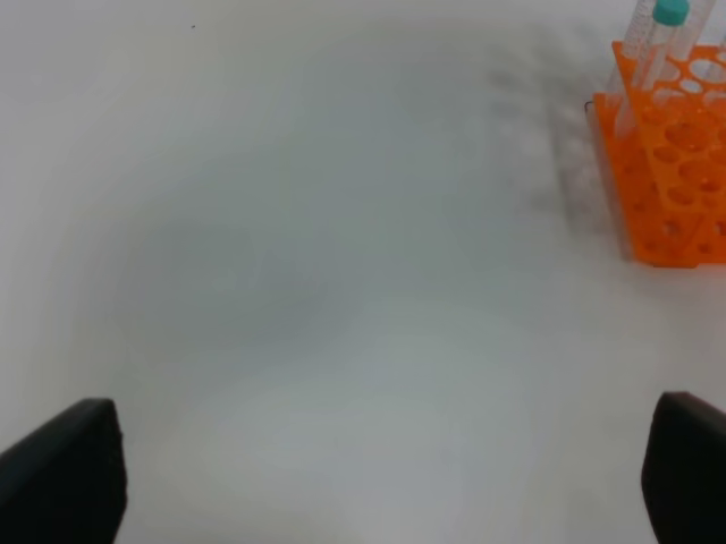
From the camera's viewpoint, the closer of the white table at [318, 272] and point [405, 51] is the white table at [318, 272].
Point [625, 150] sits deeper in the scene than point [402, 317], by 0.069 metres.
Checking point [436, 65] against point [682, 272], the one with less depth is point [682, 272].
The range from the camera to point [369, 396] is 0.396 metres.
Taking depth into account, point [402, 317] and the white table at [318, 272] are 0.064 metres apart.
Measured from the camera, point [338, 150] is 0.520 metres away.
